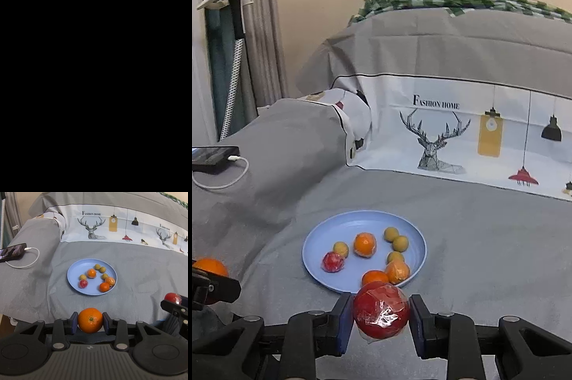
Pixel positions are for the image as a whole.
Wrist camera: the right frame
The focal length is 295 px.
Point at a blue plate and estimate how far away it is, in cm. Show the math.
Location: (323, 235)
Edge pixels: (301, 260), (425, 241)
Size in pixels = sqrt((425 - 301)**2 + (260 - 241)**2) = 125 px
True size ~ 20.1 cm
Depth = focal length * true size / size in pixels = 295 * 20.1 / 125 = 47.4 cm
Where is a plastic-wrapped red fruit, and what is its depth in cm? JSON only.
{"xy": [381, 310], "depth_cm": 12.4}
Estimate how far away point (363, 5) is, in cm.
79.0
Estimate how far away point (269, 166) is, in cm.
47.3
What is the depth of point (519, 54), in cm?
59.7
